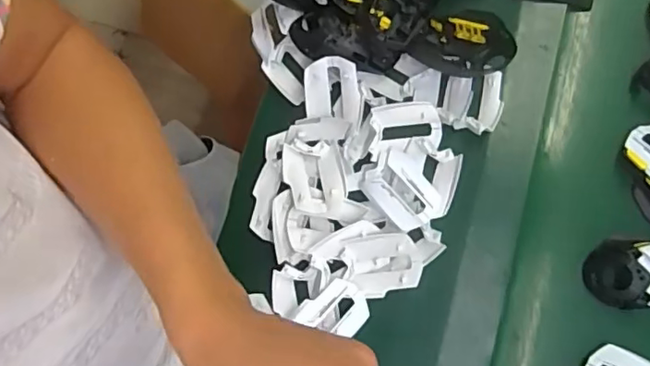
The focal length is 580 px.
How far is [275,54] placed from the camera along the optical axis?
2.084 ft

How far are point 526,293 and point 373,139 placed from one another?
218 millimetres

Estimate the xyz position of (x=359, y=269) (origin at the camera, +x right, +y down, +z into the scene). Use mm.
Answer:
(35, 85, 579)

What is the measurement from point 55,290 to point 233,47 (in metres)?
0.570

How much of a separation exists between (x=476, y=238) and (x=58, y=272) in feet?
1.297

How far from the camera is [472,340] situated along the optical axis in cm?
56.2

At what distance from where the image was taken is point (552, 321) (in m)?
0.572

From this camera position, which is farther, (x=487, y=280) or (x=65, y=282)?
(x=487, y=280)

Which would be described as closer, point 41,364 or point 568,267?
point 41,364

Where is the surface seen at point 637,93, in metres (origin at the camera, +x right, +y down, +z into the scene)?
(0.334, -0.095, 0.596)

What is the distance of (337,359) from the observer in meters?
0.277

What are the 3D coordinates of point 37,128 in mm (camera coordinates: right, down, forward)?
(-166, -32, 345)

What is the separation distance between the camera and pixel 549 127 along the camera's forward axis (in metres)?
0.608

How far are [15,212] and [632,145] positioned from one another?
0.548 metres

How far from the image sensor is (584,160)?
59.4 cm

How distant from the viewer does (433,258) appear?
57.0 centimetres

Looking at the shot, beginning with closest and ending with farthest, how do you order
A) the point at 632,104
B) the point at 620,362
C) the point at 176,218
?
the point at 176,218 → the point at 620,362 → the point at 632,104

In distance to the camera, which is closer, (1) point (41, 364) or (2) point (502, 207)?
(1) point (41, 364)

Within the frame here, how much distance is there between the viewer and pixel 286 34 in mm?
626

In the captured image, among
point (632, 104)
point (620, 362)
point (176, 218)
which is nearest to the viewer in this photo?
point (176, 218)

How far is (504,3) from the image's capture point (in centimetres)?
62.8

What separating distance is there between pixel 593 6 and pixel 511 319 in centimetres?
35.6

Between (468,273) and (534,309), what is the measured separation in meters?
0.073
